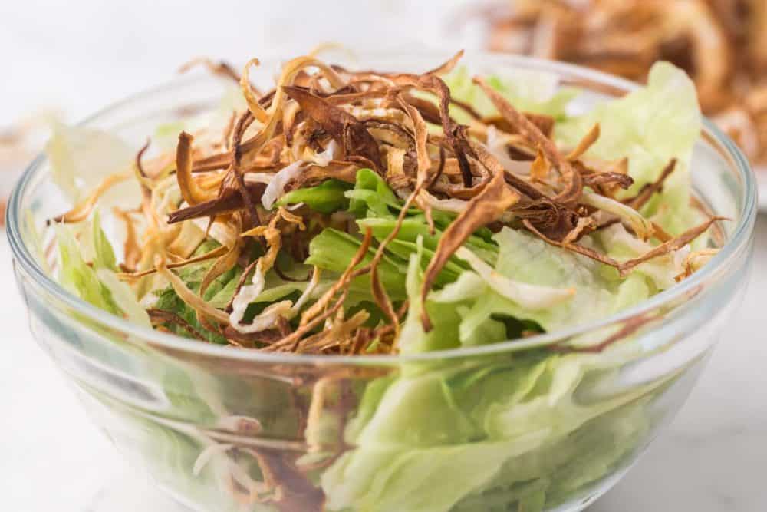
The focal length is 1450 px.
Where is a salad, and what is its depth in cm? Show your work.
Location: (389, 210)
Opposite edges: (57, 233), (688, 192)
Span in the image = sqrt((688 - 57)**2 + (233 - 192)**2) = 632 px
Actual span ~ 16.0 cm
Distance from the camera = focal length * actual span / span in the image = 1450 * 16.0 / 632 = 36.7 cm
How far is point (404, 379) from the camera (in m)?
0.310
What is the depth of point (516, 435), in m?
0.323
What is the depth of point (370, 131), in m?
0.377
